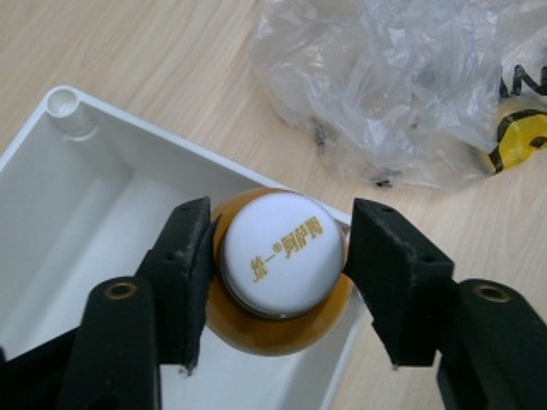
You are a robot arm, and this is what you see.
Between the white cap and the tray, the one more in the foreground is the white cap.
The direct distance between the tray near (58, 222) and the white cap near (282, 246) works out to 209 mm.
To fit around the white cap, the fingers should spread 29 mm.
